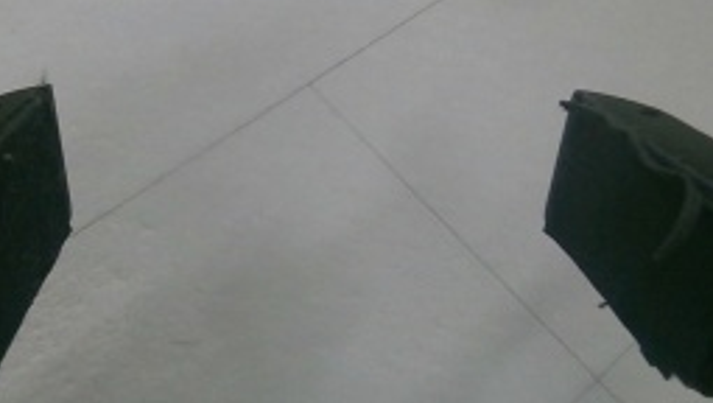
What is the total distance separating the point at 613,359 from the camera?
13.4 cm

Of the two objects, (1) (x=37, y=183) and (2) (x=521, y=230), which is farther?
(2) (x=521, y=230)

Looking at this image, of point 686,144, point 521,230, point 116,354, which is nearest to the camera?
point 686,144

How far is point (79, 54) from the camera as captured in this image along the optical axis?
149 millimetres

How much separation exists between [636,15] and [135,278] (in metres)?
0.150

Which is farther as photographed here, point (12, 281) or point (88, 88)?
point (88, 88)

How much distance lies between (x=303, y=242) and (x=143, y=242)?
36 mm

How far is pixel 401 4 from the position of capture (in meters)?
0.169

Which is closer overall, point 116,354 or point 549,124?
point 116,354

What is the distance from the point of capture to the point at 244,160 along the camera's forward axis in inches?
5.61

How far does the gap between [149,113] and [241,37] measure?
0.033 meters

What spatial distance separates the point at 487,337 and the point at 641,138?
0.066 metres

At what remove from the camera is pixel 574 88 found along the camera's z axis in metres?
0.164

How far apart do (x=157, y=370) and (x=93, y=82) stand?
7.5 cm

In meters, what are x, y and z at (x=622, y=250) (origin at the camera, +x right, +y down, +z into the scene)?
(0.033, 0.006, 0.082)

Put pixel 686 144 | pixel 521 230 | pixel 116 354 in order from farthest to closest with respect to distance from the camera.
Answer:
pixel 521 230
pixel 116 354
pixel 686 144

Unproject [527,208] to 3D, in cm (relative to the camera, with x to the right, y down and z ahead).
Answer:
(3.8, 0.1, 14.7)

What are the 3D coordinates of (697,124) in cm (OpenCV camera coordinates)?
(8.4, -1.9, 16.3)

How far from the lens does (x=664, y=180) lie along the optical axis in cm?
7.3

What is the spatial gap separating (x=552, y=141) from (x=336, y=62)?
5.7 centimetres

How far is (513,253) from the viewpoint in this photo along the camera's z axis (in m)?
0.142

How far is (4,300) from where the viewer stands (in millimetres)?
79

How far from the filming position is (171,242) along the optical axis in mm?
131
